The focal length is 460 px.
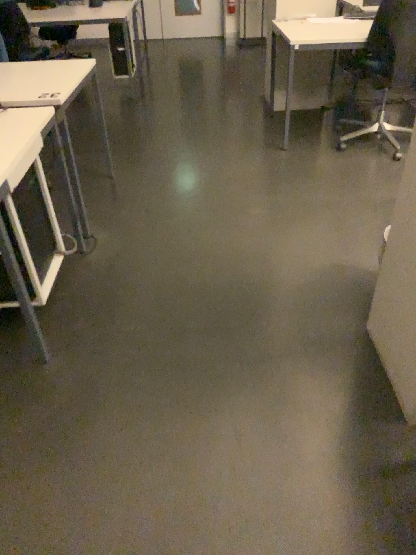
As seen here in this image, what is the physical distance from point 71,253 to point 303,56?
271 centimetres

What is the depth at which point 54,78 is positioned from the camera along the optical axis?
244 cm

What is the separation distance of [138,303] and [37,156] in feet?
2.41

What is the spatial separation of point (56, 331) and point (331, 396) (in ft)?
3.65

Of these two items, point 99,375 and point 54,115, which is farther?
point 54,115

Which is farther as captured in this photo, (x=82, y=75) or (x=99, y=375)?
(x=82, y=75)

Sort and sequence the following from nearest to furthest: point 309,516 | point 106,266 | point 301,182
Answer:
point 309,516, point 106,266, point 301,182

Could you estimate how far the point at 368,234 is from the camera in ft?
8.02

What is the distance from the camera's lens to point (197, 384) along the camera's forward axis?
1.69 metres

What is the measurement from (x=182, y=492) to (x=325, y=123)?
324 cm

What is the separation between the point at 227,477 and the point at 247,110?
11.3ft

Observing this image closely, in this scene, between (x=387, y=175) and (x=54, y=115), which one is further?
(x=387, y=175)

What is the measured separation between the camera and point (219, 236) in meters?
2.50

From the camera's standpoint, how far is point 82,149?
141 inches

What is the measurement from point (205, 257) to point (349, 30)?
2168 mm

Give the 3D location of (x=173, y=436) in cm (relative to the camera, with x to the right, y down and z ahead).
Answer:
(-11, 53, 151)

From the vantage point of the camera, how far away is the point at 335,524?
50.4 inches

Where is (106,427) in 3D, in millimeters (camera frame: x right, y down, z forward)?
(-336, 518, 1550)

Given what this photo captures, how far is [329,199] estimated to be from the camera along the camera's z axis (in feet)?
9.12

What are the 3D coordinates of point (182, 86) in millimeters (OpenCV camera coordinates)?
(-260, -1918, 4828)

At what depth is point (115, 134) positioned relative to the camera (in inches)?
148

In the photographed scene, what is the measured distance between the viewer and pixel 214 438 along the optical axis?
150cm

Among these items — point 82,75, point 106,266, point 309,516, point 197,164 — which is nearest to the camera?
point 309,516
